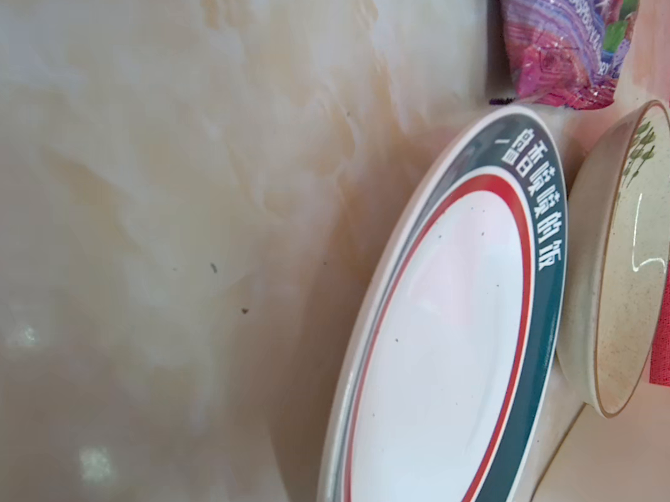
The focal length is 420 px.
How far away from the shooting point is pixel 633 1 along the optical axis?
209 millimetres

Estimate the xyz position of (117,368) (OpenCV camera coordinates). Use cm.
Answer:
(-4.4, 2.2, 8.2)

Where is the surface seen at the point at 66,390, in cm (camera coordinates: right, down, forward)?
(-5.1, 2.5, 7.6)

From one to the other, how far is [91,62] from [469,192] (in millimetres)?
113

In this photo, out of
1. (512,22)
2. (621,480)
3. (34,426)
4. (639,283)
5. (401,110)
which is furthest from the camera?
(639,283)

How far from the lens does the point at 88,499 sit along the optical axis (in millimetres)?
79

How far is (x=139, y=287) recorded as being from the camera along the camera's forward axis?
0.085 metres

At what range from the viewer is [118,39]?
81 mm

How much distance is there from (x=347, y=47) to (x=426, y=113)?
1.60 inches

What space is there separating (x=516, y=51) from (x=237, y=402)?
149 millimetres

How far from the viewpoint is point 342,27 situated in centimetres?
12.1

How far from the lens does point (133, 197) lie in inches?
3.30

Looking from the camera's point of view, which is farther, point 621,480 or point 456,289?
point 621,480

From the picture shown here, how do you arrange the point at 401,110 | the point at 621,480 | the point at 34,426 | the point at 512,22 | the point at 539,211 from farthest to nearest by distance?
the point at 621,480
the point at 539,211
the point at 512,22
the point at 401,110
the point at 34,426

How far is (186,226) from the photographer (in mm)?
92

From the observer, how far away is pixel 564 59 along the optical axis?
0.538ft

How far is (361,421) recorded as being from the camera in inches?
4.90

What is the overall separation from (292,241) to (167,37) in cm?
5.0

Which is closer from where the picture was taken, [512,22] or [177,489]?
[177,489]

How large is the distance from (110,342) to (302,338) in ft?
0.166

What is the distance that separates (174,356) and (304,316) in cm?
3.8

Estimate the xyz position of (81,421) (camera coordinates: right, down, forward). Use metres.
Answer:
(-0.049, 0.031, 0.078)

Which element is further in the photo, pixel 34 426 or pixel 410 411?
pixel 410 411
